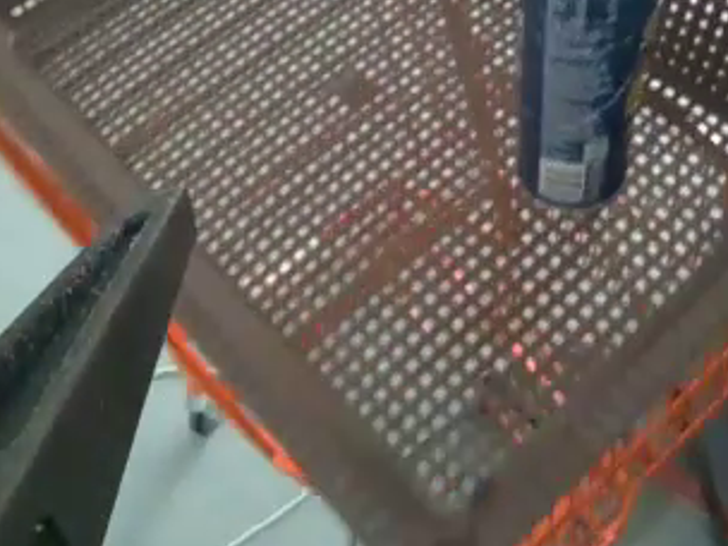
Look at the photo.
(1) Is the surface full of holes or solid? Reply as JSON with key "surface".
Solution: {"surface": "full of holes"}
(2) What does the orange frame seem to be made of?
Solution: The orange frame seems to be made of metal.
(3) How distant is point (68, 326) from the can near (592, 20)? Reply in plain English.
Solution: ~265 millimetres
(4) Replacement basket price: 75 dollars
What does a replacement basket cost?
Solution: A replacement basket costs 75 dollars.
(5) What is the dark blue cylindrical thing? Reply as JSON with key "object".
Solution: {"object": "can"}
